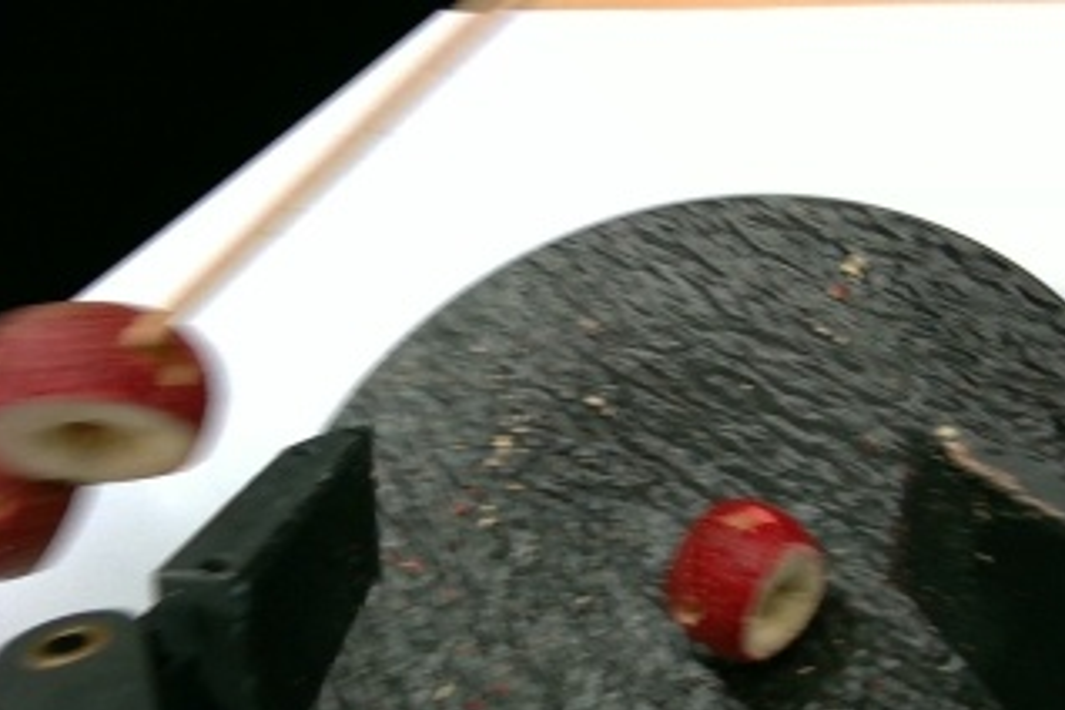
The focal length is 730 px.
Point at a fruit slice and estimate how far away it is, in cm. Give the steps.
Location: (745, 581)
Opposite edges: (711, 651), (782, 510)
Apparent size = sqrt((782 - 711)^2 + (651 - 510)^2) = 158 px
True size: about 3.0 cm
Depth = focal length * true size / apparent size = 730 * 3.0 / 158 = 13.9 cm
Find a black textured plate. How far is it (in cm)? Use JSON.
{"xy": [715, 353], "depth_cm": 20.2}
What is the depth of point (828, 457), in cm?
17.0
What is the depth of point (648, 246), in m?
0.23
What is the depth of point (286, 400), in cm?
28.7
